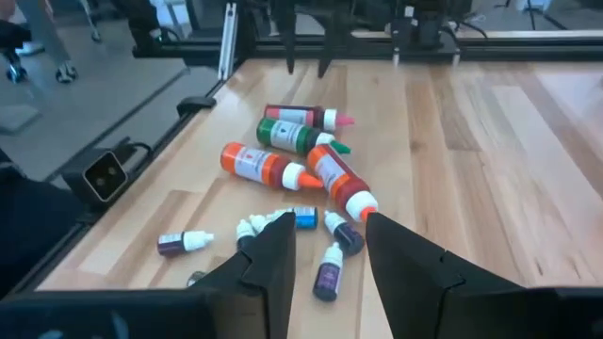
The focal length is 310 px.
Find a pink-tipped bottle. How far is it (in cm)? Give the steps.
Location: (321, 118)
Edges: (266, 107), (352, 124)
Size in pixels = √((352 − 266)² + (124 − 107)²) = 88 px
Real size ≈ 12.0 cm
Distance = focal length × real size ÷ size in pixels = 310 × 12.0 ÷ 88 = 42.3 cm
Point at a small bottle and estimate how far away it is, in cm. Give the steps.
Location: (250, 163)
Edges: (267, 184), (275, 155)
Size in pixels = √((275 − 267)² + (184 − 155)²) = 30 px
Real size ≈ 3.2 cm
Distance = focal length × real size ÷ size in pixels = 310 × 3.2 ÷ 30 = 33.1 cm
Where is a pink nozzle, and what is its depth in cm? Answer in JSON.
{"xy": [344, 121], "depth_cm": 42.5}
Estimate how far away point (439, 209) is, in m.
0.298
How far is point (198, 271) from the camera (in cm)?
24.6
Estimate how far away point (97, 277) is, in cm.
26.3
